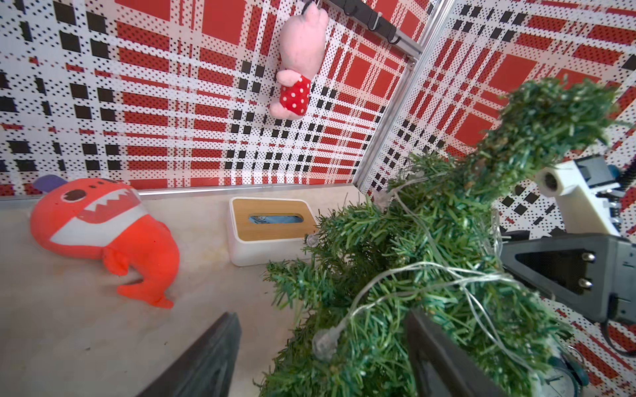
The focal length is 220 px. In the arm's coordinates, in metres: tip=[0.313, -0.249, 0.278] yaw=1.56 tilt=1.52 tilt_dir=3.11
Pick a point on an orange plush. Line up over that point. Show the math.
Orange plush: at (91, 221)
Going straight down, the gripper lands: below the picture
Offset right in the picture ≈ -0.254 m
Offset up in the picture ≈ 0.180 m
Picture right, in the arm's axes = (cos(yaw), sin(yaw)) = (cos(1.56), sin(1.56)) = (0.011, 1.000)
Picture up, in the arm's axes = (-sin(yaw), cos(yaw)) = (-1.000, 0.011)
Move = offset right · picture right + offset up · picture up = -0.254 · (0.011, 1.000) + 0.180 · (-1.000, 0.011) = (-0.183, -0.252) m
New position = tip + move = (0.313, -0.249) + (-0.183, -0.252) = (0.130, -0.501) m
Distance to move = √((-0.183)² + (-0.252)²) = 0.311 m
Lined up already (within 0.02 m)? 0.311 ≥ 0.02, so no
